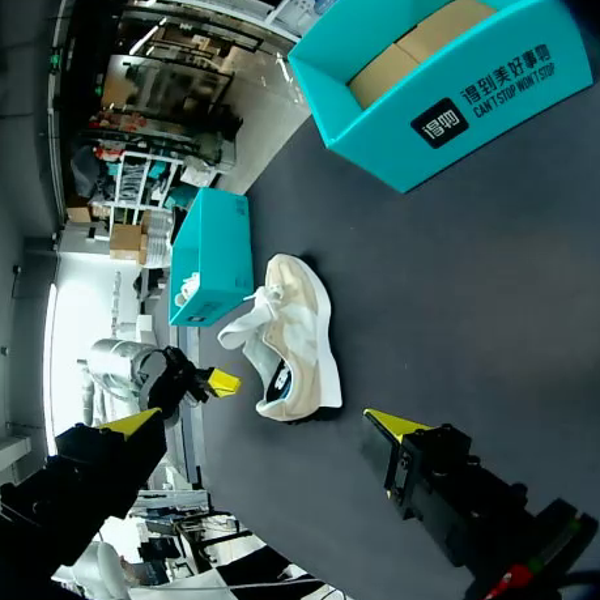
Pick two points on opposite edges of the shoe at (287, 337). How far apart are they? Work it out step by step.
Real size: about 16.0 cm
Endpoints: (222, 345), (327, 333)
Size in the image = sqrt((327 - 222)^2 + (345 - 333)^2) = 106 px
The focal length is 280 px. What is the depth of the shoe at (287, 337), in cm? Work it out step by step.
Distance = focal length * real size / size in the image = 280 * 16.0 / 106 = 42.3 cm
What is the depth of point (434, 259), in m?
0.28
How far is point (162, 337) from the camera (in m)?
1.89
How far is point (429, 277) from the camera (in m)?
0.28
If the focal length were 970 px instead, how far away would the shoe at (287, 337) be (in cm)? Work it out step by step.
Distance = focal length * real size / size in the image = 970 * 16.0 / 106 = 146.4 cm
